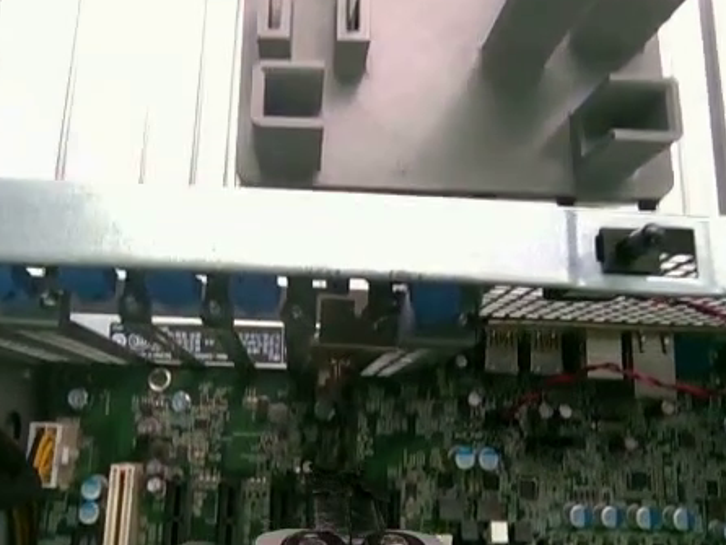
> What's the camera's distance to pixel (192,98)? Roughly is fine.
Close to 12 inches.
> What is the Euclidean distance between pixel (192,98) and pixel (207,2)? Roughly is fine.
Just about 2 inches.
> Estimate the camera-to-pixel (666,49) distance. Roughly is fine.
About 14 inches.
